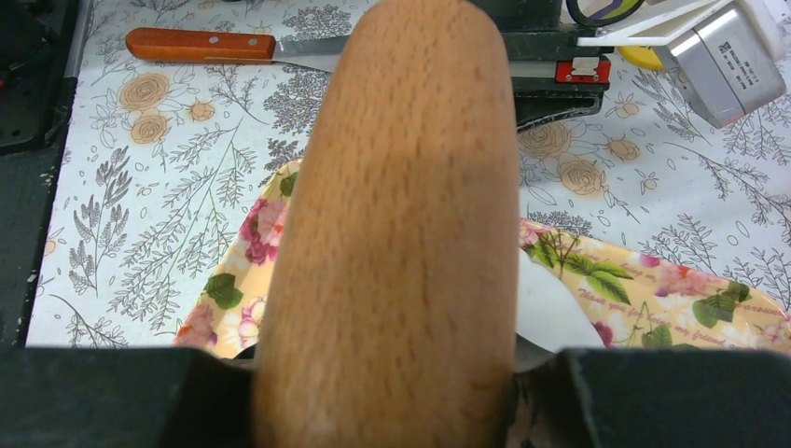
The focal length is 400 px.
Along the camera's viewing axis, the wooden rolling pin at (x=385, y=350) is 4.4 centimetres out.
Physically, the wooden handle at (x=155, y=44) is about 11.5 centimetres in length.
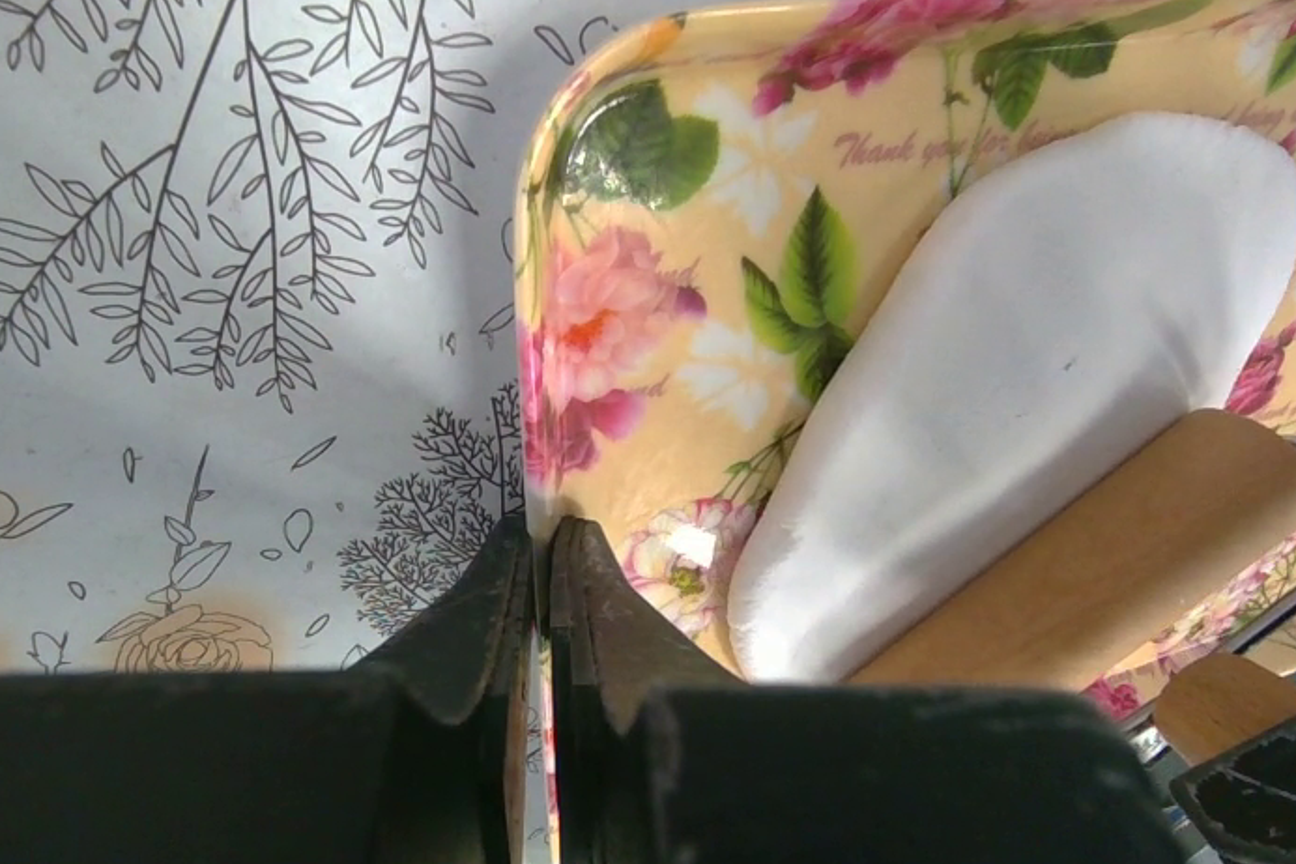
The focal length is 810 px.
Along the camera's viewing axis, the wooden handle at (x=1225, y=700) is 13.8 centimetres out.
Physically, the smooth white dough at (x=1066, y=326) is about 13.0 centimetres in length.
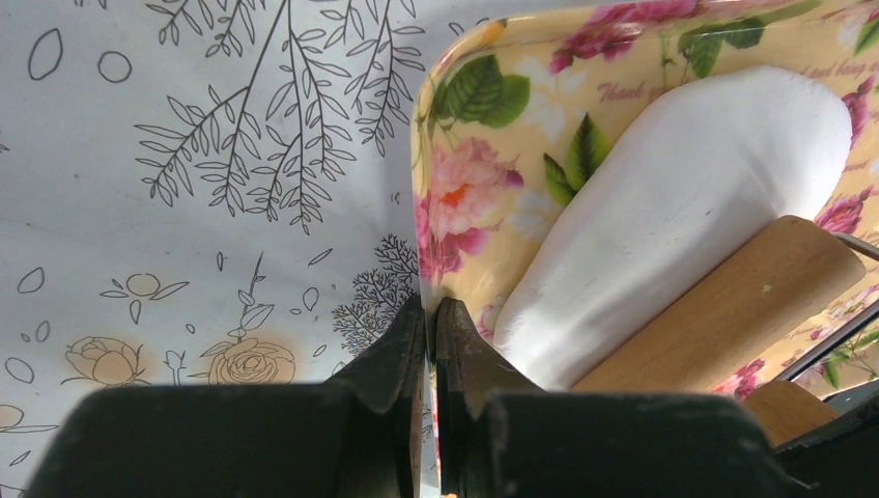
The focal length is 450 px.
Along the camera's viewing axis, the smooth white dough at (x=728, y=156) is 14.3 centimetres out.
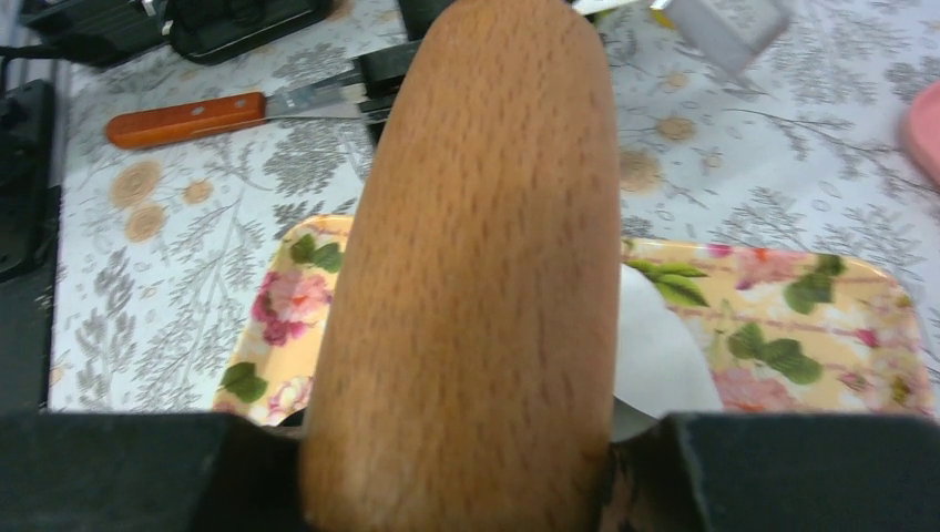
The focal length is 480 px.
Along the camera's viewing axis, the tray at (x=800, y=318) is 21.1 centimetres out.
